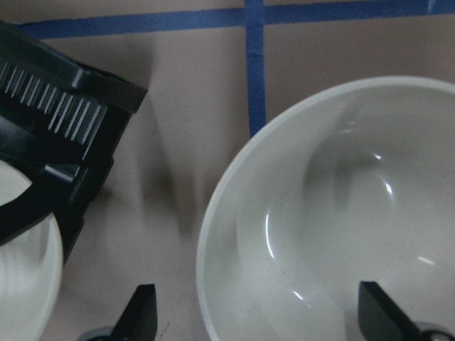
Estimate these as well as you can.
The side of the gripper that the bowl at [335, 199] is on is the right.
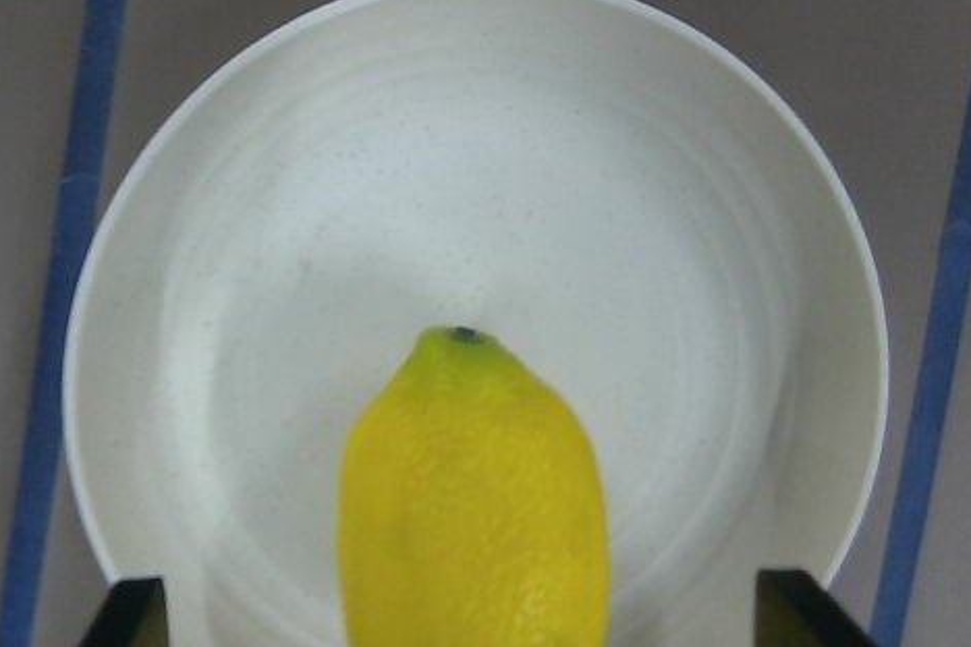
The side of the gripper that the bowl at [530, 160] is on is the right.
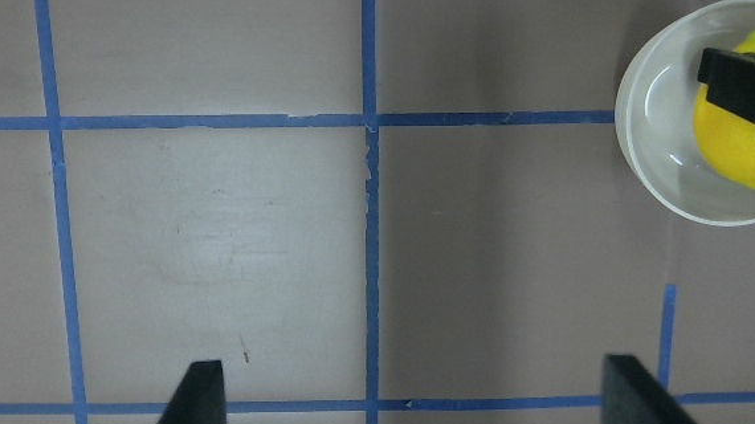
The side of the gripper that the lemon at [742, 150] is on is the right.
